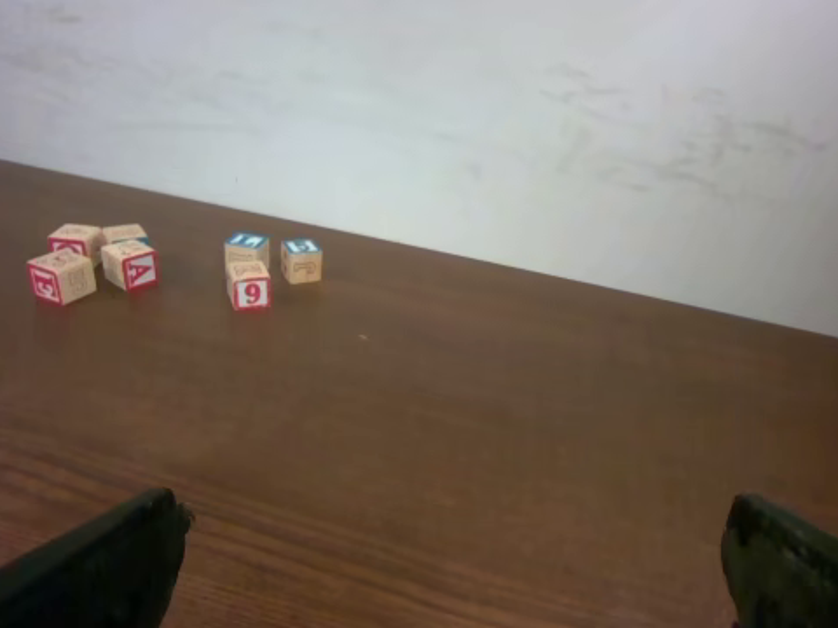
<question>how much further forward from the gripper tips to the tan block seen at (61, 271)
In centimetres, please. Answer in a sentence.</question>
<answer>The tan block seen at (61, 271) lies ahead of the gripper tips, along the gripper axis, by 32.5 centimetres.</answer>
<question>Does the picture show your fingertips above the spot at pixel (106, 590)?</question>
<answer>Yes.</answer>
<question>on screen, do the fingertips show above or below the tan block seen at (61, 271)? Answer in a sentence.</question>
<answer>The fingertips appear below the tan block seen at (61, 271) in the shot.</answer>
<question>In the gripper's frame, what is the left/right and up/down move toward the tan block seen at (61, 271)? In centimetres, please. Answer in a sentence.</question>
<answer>In the gripper's frame, pointing the fingers straight at the tan block seen at (61, 271) calls for a shift of 29.6 centimetres to the left and 7.7 centimetres down.</answer>
